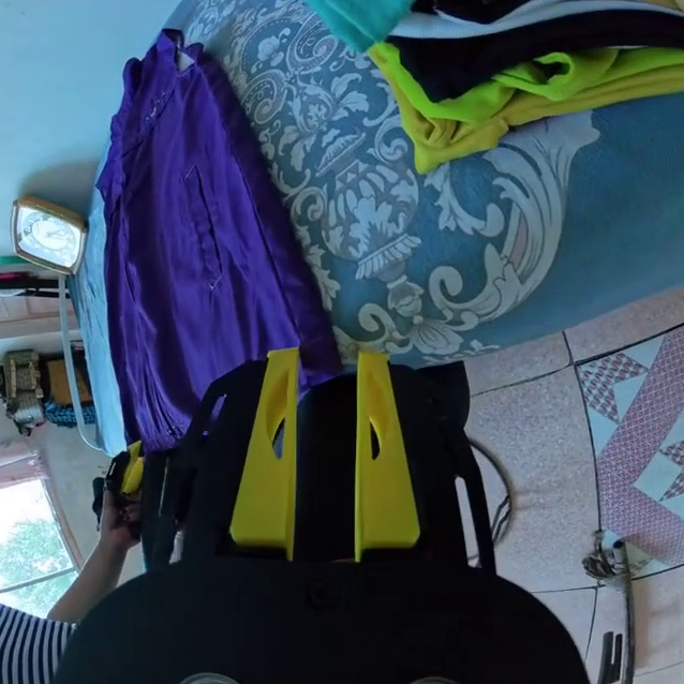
**What's the z-distance of point (232, 125) from the camera, in millimeters?**
303 mm.

**What's the z-distance of point (456, 191) from the camera, in millimeters?**
182 mm.

**What's the z-distance of point (540, 443) from the camera, in millimeters?**
733 mm.

**What's the z-distance of point (573, 399) from the camera, in millimeters?**
673 mm.

**What's the z-distance of point (567, 375) from the camera, in millimeters?**
683 mm.

**What's the z-distance of point (263, 619) from the camera, in millimeters?**
36 mm.

**I want to know how far point (344, 320) is from the camera. I need it in millimeters.**
247 mm.

